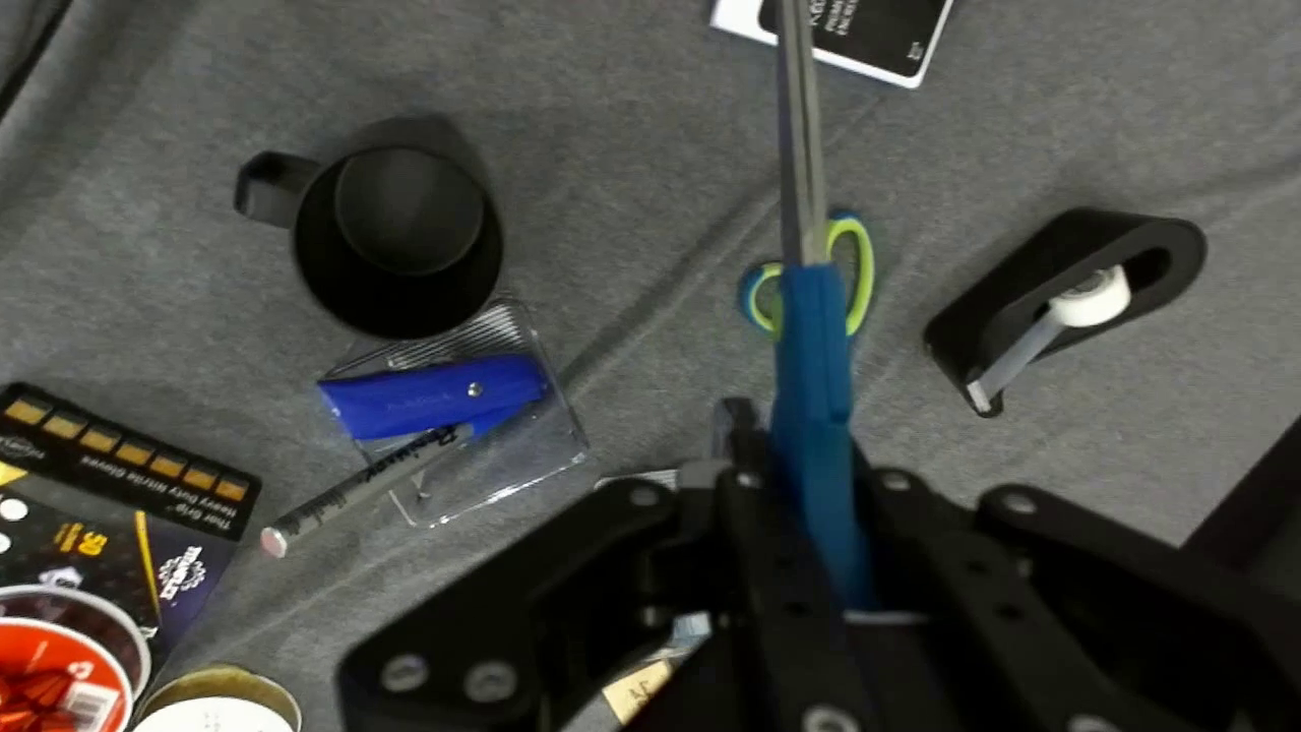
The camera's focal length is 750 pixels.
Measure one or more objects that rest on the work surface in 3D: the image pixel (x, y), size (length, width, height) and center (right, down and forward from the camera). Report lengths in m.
- black mug: [396, 233], [0.094, 0.080, 0.096], [-0.121, -0.066, 0.347] m
- black tape dispenser: [1089, 272], [0.171, 0.064, 0.066], [0.251, -0.046, 0.469] m

